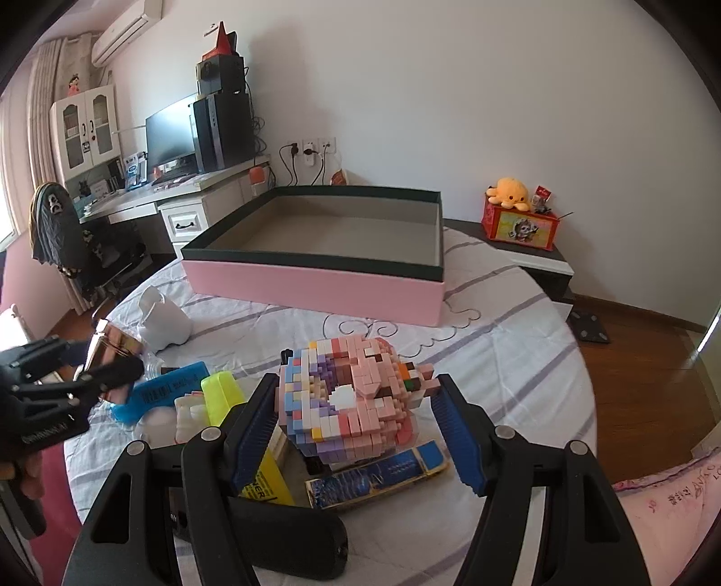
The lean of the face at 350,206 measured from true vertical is 4°.
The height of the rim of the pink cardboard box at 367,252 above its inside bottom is 2.0 inches.
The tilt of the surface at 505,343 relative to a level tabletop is 0°.
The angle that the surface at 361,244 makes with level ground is 0°.
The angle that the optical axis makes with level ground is 36°.
